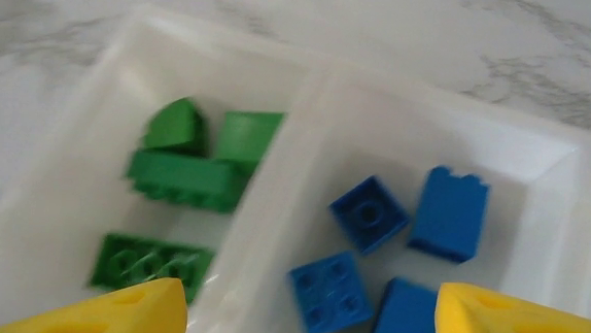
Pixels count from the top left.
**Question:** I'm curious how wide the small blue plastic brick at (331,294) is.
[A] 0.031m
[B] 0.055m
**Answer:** [A] 0.031m

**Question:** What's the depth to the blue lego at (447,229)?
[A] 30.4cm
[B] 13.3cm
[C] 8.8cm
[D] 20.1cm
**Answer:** [D] 20.1cm

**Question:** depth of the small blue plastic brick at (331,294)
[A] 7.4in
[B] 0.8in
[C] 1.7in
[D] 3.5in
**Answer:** [A] 7.4in

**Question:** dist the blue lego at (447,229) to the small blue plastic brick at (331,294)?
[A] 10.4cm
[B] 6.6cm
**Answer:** [B] 6.6cm

